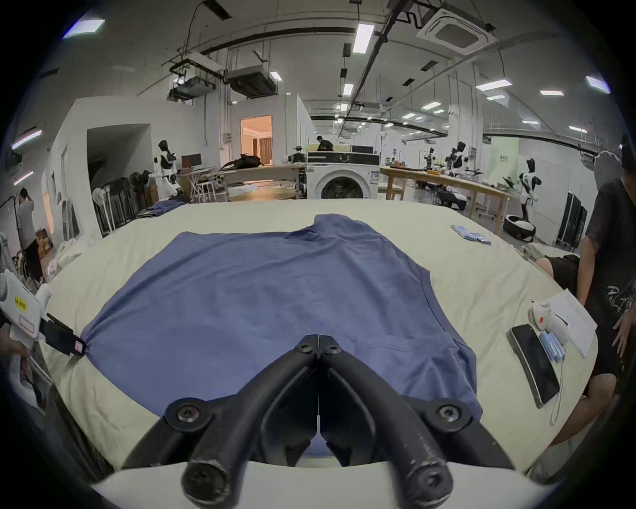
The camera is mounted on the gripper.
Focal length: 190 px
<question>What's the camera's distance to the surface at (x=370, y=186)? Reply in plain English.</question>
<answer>From where the picture was taken, the surface at (x=370, y=186) is about 142.7 cm away.</answer>
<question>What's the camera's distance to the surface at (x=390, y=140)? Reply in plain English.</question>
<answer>From where the picture was taken, the surface at (x=390, y=140) is about 646.1 cm away.</answer>
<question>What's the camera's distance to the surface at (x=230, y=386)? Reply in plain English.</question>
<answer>From where the picture was taken, the surface at (x=230, y=386) is about 16.1 cm away.</answer>
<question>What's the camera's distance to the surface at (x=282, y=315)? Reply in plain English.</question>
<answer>From where the picture was taken, the surface at (x=282, y=315) is about 26.5 cm away.</answer>
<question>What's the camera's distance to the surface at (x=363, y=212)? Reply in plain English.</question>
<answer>From where the picture was taken, the surface at (x=363, y=212) is about 74.6 cm away.</answer>
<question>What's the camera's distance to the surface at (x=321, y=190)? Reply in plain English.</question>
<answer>From where the picture was taken, the surface at (x=321, y=190) is about 147.3 cm away.</answer>
